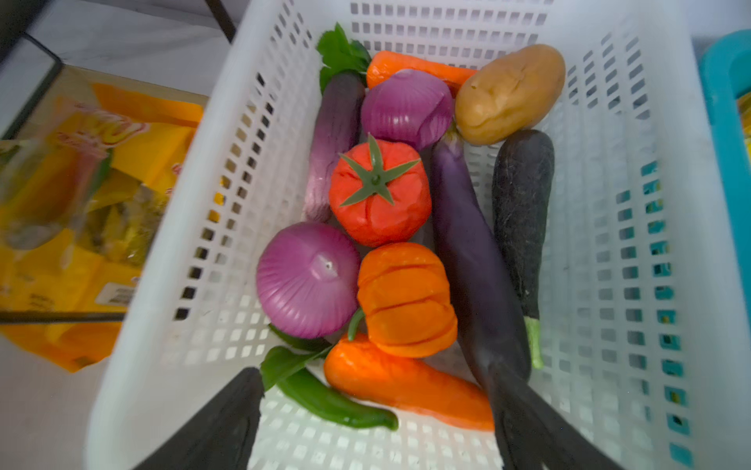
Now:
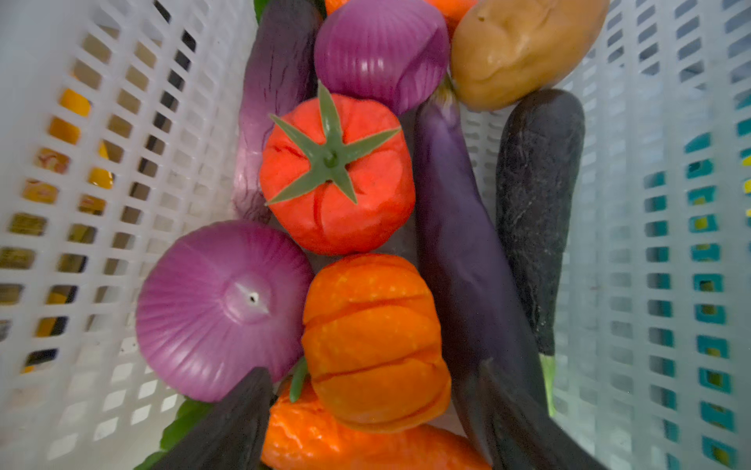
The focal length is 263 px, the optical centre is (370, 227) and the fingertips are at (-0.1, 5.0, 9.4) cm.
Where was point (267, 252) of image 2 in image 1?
[333, 241]
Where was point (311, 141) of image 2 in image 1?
[363, 169]
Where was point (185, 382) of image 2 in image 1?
[285, 319]
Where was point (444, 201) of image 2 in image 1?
[451, 207]
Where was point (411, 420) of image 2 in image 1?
[431, 343]
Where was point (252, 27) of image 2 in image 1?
[318, 97]
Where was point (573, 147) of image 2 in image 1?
[543, 168]
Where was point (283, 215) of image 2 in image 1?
[345, 215]
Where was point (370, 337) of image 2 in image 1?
[404, 285]
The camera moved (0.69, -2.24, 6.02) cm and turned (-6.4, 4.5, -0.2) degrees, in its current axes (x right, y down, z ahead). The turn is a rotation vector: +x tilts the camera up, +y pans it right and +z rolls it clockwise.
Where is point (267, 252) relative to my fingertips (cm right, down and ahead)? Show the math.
Match in image 1: (333, 241)
Lens distortion: small
Corrected for the turn = (333, 241) rotated by (6.4, -4.5, 0.2) degrees = (312, 211)
Disparity in x = 312 - 267 = 45 px
Pixels from centre = 312 - 370 = -58 px
Depth = (focal length · move right - pixels from centre · move ahead) / disparity = (263 · 0.69 - (-58) · 6.02) / 45 = (181.47 - (-349.16)) / 45 = 530.63 / 45 = 11.8 cm
Right of the camera = (x - centre x) · depth / focal length = (267 - 370) · 11.8 / 263 = -4.6 cm
Down from the camera = (y - centre y) · depth / focal length = (252 - 227) · 11.8 / 263 = 1.1 cm
Offset = (right, down, depth) - fingertips = (-4.6, 1.1, 11.8) - (-0.1, 5.0, 9.4) = (-4.5, -3.9, 2.4) cm
Between the fingers? no
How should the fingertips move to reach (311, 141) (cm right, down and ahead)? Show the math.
Match in image 1: (363, 169)
Lens distortion: small
Corrected for the turn = (363, 169) rotated by (6.4, -4.5, 0.2) degrees = (342, 137)
Disparity in x = 342 - 311 = 31 px
Pixels from centre = 342 - 370 = -28 px
Depth = (focal length · move right - pixels from centre · move ahead) / disparity = (263 · 0.69 - (-28) · 6.02) / 31 = (181.47 - (-168.56)) / 31 = 350.03 / 31 = 11.3 cm
Right of the camera ≈ -2.6 cm
Down from the camera ≈ -3.4 cm
Offset = (right, down, depth) - fingertips = (-2.6, -3.4, 11.3) - (-0.1, 5.0, 9.4) = (-2.5, -8.4, 1.9) cm
Between the fingers? no
